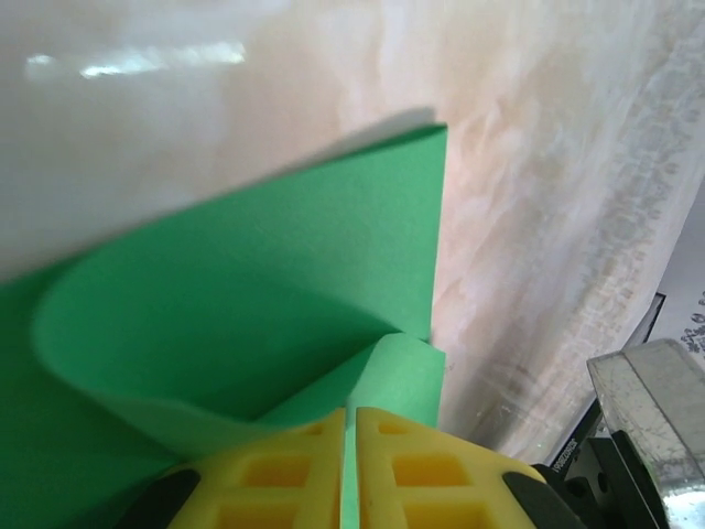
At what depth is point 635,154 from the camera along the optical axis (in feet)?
0.639

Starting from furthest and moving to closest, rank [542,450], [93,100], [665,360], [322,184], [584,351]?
[542,450] → [584,351] → [665,360] → [322,184] → [93,100]

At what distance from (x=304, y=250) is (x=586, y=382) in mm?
359

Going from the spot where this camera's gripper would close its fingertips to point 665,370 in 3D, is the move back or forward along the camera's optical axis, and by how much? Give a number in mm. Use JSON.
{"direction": "forward", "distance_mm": 18}

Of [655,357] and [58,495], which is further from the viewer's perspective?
[655,357]

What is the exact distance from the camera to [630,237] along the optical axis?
0.257m

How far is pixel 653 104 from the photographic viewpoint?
18.7 centimetres

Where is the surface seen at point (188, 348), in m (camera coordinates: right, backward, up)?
(-0.022, -0.060, -0.011)

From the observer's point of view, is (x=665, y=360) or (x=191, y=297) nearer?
(x=191, y=297)

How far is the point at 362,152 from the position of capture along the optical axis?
6.9 centimetres

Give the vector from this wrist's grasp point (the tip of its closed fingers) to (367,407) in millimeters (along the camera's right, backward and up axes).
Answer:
(4, 0, 4)

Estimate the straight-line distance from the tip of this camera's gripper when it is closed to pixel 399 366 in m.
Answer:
0.018

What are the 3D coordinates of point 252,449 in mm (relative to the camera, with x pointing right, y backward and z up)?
(-15, -72, -30)

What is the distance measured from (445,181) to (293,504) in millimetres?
66

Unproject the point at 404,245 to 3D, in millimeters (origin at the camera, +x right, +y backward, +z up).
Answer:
(12, -86, 5)

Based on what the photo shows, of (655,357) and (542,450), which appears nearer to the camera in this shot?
(655,357)

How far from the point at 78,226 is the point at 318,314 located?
0.041 m

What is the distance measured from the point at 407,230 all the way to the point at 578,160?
0.307ft

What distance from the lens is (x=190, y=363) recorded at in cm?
6.1

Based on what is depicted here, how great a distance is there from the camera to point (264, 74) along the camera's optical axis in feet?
0.173

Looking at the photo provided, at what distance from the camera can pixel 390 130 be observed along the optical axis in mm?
72

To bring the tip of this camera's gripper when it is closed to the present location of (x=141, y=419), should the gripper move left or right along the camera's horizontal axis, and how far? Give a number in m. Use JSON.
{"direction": "left", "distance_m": 0.028}

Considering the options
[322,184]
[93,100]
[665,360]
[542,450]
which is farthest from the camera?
[542,450]

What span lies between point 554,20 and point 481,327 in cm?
8.5

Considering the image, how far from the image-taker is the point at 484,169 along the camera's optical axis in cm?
10.0

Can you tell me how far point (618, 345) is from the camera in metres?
0.412

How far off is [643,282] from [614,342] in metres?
0.059
